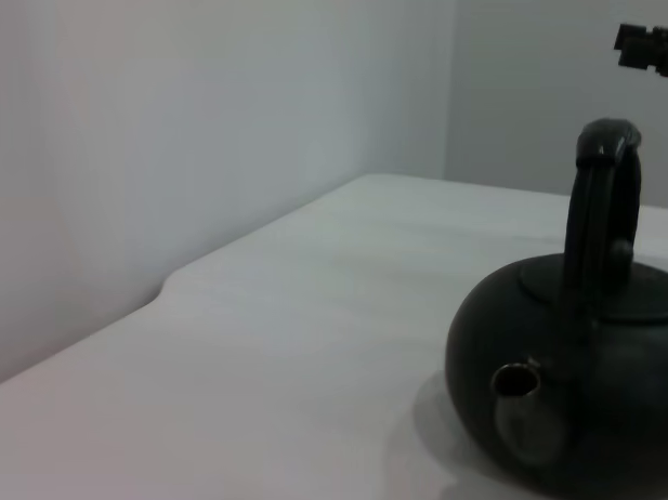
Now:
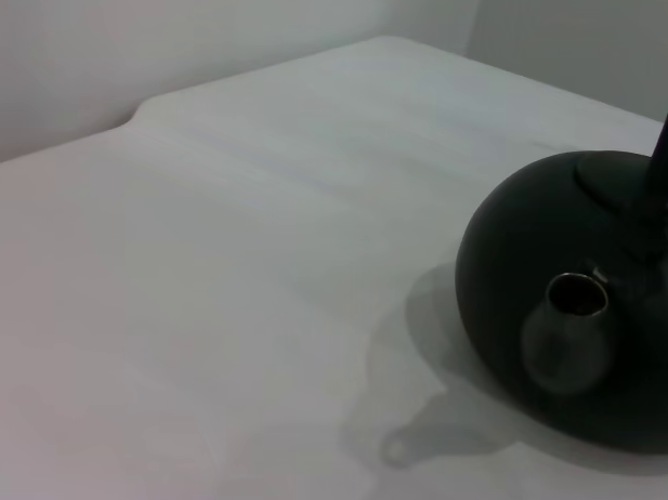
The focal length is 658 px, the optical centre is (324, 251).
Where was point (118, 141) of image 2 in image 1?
[150, 313]
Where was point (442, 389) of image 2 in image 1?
[452, 480]
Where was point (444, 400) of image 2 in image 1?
[455, 490]
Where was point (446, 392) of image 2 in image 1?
[457, 482]
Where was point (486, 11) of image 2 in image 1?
[454, 134]
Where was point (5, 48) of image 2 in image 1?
[51, 257]
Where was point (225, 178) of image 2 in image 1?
[244, 328]
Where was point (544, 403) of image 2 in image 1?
[534, 476]
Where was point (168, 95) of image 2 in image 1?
[187, 265]
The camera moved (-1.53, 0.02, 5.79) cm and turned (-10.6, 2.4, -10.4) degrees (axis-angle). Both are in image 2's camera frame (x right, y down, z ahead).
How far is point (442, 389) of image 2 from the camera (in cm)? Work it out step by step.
In image 1: (452, 480)
Lens distortion: small
With the camera's turn undone = (452, 480) rotated by (10.6, -2.4, 10.4) degrees = (388, 366)
Parallax in x = 388 − 442 = -54 px
Pixels from centre = 388 − 324 = 64 px
Depth = (focal length × move right − pixels from centre × move ahead) ÷ parallax = (658 × (-1.53) − 64 × 5.79) ÷ (-54) = (-1006.74 − 370.56) ÷ (-54) = -1377.3 ÷ (-54) = 25.5 cm
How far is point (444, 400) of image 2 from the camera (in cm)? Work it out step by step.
In image 1: (455, 490)
Lens distortion: small
With the camera's turn undone = (455, 490) rotated by (10.6, -2.4, 10.4) degrees = (389, 375)
Parallax in x = 389 − 444 = -55 px
Pixels from centre = 389 − 324 = 65 px
Depth = (focal length × move right − pixels from centre × move ahead) ÷ parallax = (658 × (-1.53) − 65 × 5.79) ÷ (-55) = (-1006.74 − 376.35) ÷ (-55) = -1383.09 ÷ (-55) = 25.1 cm
